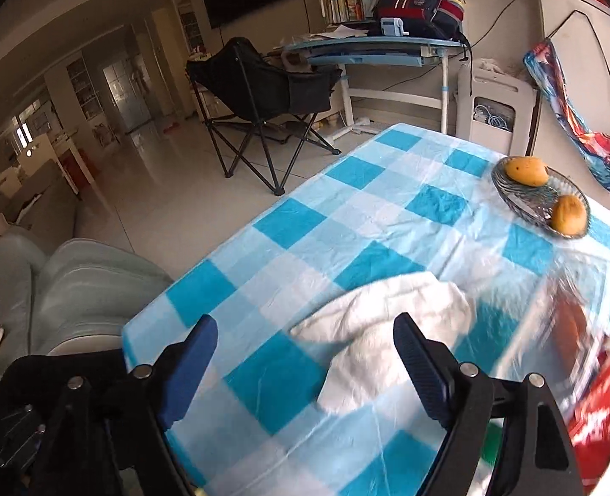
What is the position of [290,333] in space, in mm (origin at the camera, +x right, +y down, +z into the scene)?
(-10, 59, 175)

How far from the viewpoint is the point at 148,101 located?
134.13 inches

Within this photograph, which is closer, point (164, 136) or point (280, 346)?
point (280, 346)

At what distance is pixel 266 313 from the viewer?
19.0cm

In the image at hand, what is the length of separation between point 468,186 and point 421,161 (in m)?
0.073

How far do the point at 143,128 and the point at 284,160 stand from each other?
12.434ft

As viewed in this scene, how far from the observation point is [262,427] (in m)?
0.130

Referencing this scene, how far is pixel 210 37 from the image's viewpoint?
1863mm

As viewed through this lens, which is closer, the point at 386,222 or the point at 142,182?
the point at 386,222

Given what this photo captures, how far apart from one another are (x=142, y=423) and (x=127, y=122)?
5004mm

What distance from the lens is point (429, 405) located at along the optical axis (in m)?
0.066

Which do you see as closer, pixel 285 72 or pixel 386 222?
pixel 386 222

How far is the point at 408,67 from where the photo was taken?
3.461 feet

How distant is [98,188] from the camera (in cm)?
203.8

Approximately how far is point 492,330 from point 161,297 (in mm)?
279

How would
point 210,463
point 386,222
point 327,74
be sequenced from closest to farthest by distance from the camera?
1. point 210,463
2. point 386,222
3. point 327,74

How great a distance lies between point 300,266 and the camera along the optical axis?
0.217 metres

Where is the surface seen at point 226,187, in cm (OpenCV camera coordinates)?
(-39.6, -30.7, 124.4)

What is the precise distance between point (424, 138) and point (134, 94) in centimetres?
491.5

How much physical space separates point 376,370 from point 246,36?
2419mm

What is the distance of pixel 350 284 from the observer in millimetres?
196

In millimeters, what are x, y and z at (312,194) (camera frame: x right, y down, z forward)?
(9, -60, 285)

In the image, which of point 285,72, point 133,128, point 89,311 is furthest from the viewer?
point 133,128
